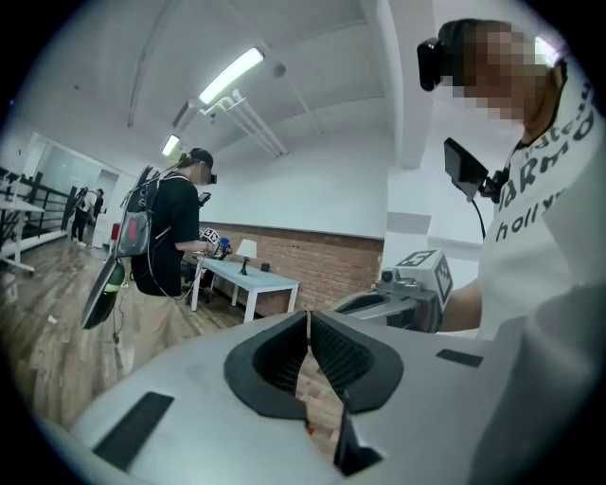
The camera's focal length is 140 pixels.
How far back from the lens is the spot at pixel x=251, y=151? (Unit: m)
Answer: approx. 2.74 meters
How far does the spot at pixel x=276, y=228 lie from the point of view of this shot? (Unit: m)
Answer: approx. 2.20 meters
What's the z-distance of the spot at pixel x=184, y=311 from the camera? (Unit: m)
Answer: approx. 1.46 meters
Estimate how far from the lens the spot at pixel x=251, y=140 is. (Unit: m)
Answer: approx. 2.45 meters
